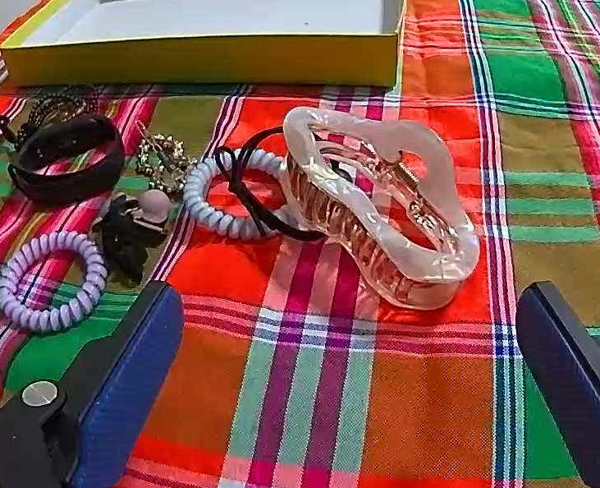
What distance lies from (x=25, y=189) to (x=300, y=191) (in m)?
0.152

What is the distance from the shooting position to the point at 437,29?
30.6cm

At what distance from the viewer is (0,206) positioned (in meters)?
0.243

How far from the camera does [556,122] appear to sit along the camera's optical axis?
237mm

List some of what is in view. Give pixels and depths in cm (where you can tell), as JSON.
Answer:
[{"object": "black band", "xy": [66, 156]}, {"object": "lilac coil tie", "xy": [52, 267]}, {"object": "pale blue coil tie", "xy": [226, 192]}, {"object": "shallow yellow box", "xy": [201, 62], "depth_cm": 27.7}, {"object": "pink charm", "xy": [155, 205], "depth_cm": 22.0}]

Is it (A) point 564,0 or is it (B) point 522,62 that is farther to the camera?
(A) point 564,0

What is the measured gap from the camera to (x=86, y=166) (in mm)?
258

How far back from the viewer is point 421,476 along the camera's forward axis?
0.471ft

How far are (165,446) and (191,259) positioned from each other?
0.079 meters

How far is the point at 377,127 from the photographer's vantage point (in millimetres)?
190

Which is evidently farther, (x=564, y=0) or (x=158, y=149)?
(x=564, y=0)

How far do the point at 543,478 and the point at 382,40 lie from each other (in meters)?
0.218

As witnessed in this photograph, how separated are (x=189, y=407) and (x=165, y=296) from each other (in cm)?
7.2

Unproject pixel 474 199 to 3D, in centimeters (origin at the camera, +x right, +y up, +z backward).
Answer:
(7.7, 1.9, -21.4)

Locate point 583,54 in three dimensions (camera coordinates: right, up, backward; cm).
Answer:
(18.6, 11.9, -27.6)

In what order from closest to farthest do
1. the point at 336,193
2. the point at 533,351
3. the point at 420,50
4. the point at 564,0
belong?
the point at 533,351 → the point at 336,193 → the point at 420,50 → the point at 564,0

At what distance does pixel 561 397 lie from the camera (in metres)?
0.087

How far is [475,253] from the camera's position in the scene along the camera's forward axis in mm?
168
